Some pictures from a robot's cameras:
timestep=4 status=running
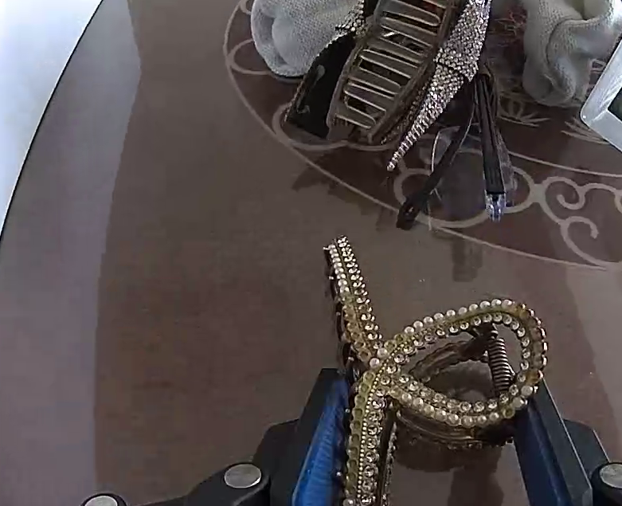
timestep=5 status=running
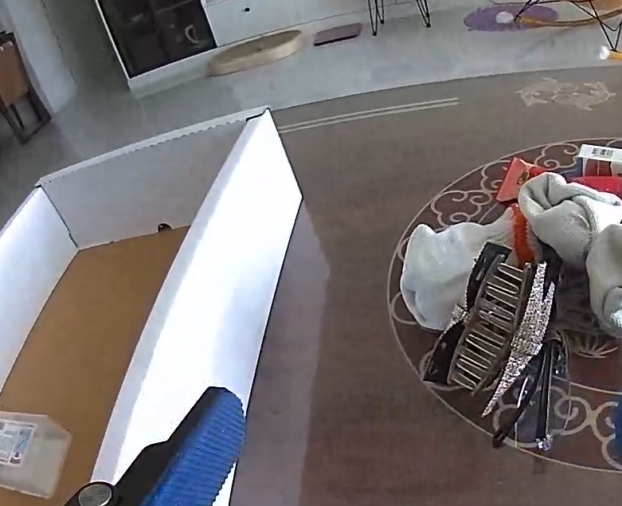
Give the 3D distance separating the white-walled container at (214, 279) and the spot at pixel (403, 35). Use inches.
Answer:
Close to 92.3 inches.
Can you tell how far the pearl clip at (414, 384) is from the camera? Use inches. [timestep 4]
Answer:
Looks like 4.3 inches.
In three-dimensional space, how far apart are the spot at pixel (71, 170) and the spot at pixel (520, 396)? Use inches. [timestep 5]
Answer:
Around 19.5 inches, point to point.
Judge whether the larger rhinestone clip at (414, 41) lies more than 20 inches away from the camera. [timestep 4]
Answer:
no
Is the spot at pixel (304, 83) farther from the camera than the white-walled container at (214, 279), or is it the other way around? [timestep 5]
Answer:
The spot at pixel (304, 83) is further.
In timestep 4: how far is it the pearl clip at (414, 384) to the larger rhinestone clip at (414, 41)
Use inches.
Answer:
~4.7 inches
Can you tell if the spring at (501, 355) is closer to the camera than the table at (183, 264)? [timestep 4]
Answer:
yes
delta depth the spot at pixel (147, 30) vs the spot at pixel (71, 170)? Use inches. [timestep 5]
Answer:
Estimated 99.4 inches.
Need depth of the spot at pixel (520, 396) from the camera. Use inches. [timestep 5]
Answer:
The camera is 9.4 inches from the spot at pixel (520, 396).
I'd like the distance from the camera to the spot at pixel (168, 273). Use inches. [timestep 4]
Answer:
The spot at pixel (168, 273) sits about 6.4 inches away.
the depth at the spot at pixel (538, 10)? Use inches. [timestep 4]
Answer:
6.8 inches, roughly.
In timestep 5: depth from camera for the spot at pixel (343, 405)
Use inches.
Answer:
11.8 inches.
